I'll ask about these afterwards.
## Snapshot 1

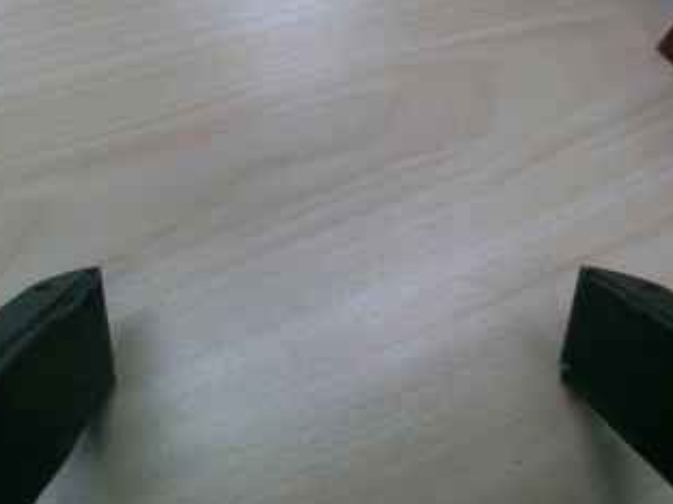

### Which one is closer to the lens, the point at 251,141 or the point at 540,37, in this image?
point at 251,141

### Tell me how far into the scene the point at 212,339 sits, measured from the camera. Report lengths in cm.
9.9

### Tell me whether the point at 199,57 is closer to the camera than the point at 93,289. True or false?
false

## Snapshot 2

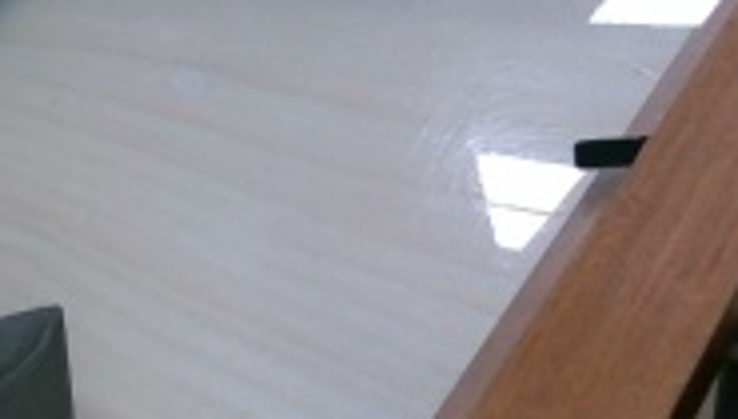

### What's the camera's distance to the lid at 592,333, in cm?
8.4

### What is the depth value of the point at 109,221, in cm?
19.0

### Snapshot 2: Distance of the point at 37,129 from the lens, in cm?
22.3

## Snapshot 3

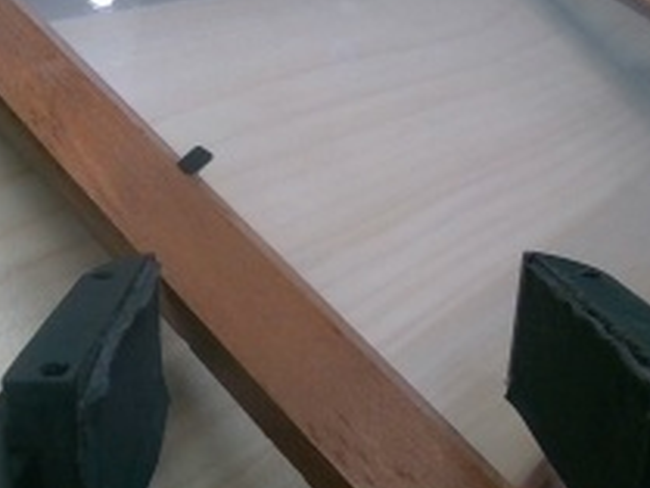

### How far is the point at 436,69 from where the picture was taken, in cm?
22.8

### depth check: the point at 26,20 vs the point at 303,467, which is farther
point at 26,20

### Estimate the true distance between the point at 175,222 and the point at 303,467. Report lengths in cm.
4.3

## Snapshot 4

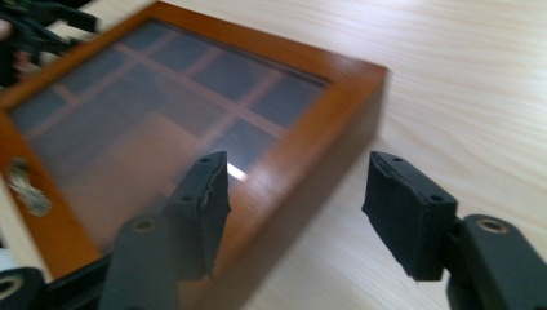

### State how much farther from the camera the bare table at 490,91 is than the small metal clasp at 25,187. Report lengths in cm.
5.1

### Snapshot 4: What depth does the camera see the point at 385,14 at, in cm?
29.9

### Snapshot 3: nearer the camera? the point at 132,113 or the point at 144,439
point at 144,439

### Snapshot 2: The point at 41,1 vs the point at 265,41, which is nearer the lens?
point at 265,41

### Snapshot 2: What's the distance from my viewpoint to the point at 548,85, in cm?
16.4

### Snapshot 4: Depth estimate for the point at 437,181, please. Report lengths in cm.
18.3

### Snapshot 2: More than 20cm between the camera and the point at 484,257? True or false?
false

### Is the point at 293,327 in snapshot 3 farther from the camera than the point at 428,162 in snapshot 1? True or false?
false

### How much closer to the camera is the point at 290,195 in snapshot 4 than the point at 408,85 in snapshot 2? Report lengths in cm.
3.4

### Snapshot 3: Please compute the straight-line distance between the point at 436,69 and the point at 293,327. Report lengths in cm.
15.1

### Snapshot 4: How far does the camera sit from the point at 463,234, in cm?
6.4

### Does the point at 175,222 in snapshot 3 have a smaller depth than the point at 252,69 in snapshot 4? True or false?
true

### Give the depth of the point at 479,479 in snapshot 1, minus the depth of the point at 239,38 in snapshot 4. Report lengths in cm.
-14.0

